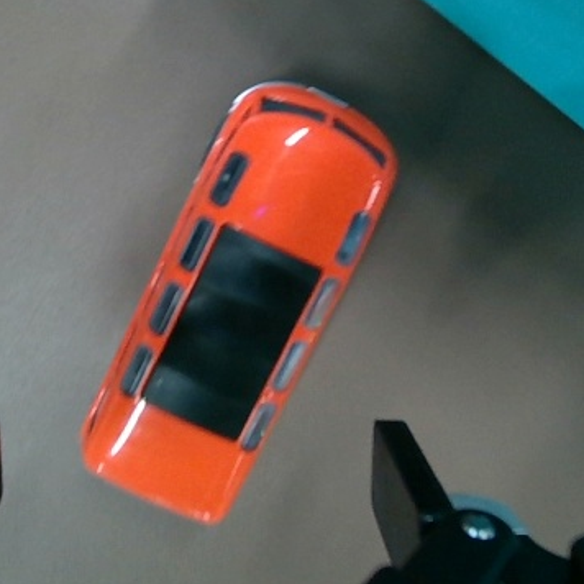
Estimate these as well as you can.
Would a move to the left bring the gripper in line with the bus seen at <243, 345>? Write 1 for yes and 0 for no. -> 0
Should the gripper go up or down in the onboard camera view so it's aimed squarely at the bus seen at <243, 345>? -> up
